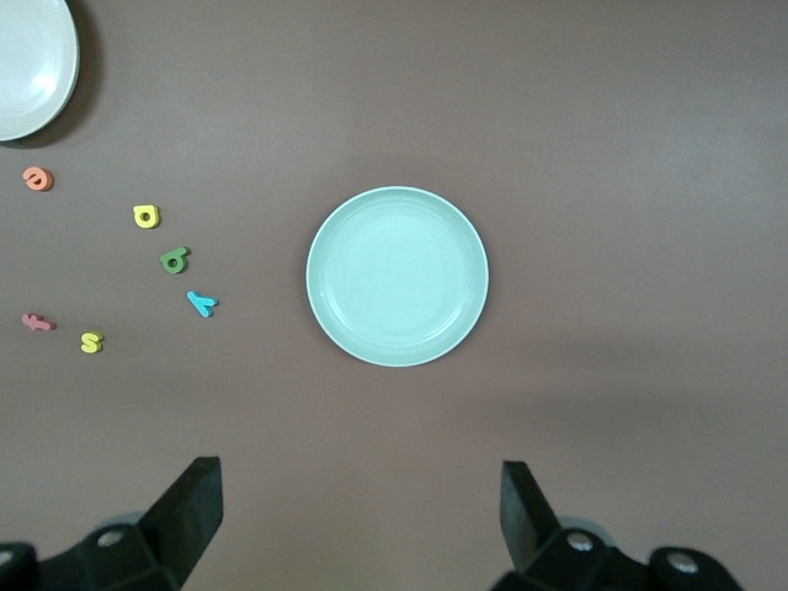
**alignment move for the green plate at [397, 276] (millimetres)?**
14 mm right / 40 mm up

**How much farther forward along the gripper's axis is the green plate at [397, 276] than the fingertips (millimetres)?**
About 382 mm

